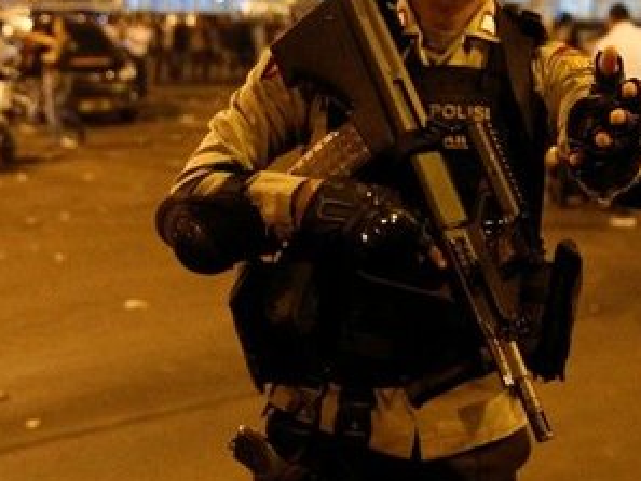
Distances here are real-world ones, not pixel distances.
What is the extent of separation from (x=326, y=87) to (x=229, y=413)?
12.3 ft

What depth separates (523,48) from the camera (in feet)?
8.28

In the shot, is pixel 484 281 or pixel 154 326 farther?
pixel 154 326

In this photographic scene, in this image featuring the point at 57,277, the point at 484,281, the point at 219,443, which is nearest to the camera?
the point at 484,281

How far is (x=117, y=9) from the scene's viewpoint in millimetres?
28536

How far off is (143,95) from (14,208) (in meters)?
10.9

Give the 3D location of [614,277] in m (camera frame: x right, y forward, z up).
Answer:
(1.94, 8.72, -0.24)

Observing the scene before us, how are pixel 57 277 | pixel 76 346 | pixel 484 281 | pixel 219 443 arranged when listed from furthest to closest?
pixel 57 277, pixel 76 346, pixel 219 443, pixel 484 281

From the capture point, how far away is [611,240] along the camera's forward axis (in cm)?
1006

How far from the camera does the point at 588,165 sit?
89.9 inches

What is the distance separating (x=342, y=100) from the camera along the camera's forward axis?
2396 mm

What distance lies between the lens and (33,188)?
13.8 metres

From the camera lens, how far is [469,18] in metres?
2.56

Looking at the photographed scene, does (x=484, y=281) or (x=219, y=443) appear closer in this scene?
(x=484, y=281)

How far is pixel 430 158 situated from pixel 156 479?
314 cm

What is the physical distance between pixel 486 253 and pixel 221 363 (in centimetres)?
464

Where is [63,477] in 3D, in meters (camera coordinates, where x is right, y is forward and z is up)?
(-0.97, 5.25, -0.90)

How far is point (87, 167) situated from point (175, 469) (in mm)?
10675

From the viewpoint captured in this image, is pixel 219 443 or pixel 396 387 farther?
pixel 219 443

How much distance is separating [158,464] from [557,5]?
3332 cm

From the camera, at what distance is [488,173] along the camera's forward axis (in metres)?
2.39

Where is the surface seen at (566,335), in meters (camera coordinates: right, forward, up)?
(0.45, 2.44, -0.17)

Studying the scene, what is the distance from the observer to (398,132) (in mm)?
2330
